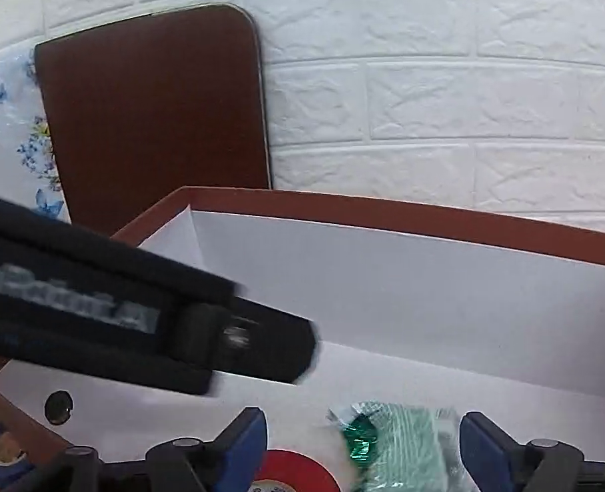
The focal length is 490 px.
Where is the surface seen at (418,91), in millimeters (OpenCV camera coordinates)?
(106, -149, 447)

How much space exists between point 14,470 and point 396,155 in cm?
41.5

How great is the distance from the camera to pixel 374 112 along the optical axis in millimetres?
457

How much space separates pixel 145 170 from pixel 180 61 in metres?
0.098

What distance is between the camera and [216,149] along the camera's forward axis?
0.403m

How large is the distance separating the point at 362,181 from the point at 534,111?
0.191 metres

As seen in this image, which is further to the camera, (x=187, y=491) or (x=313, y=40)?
(x=313, y=40)

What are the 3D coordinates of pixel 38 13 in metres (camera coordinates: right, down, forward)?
(-0.268, -0.237, 0.405)

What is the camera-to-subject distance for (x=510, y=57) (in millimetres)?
425

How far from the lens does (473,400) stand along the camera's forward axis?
25.3cm

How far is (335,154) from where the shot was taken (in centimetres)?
47.6

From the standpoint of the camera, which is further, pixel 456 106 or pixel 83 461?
pixel 456 106

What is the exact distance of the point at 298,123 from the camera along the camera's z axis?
1.523 ft

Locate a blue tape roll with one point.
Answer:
(0, 452)

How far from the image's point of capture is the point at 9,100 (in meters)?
0.390

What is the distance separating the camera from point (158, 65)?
1.241 ft

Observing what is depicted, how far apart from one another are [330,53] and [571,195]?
0.295m

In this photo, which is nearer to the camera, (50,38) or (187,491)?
(187,491)

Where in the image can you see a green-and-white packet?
[407,459]
